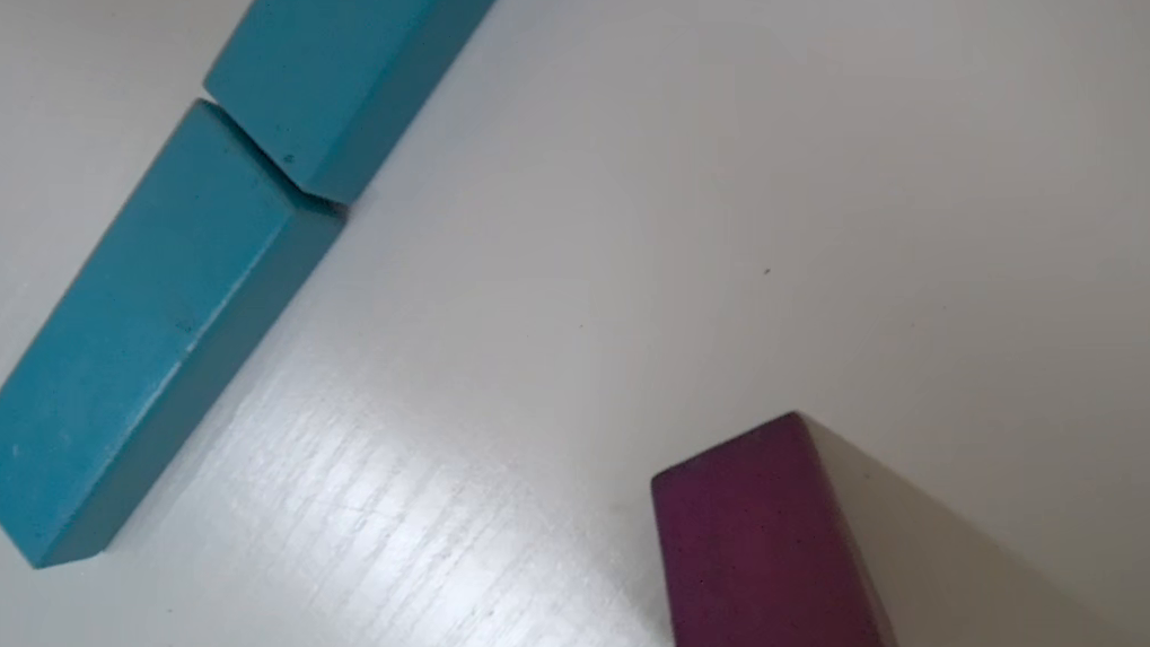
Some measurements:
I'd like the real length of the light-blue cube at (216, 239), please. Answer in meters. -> 0.088 m
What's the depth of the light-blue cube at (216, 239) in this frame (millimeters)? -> 139 mm
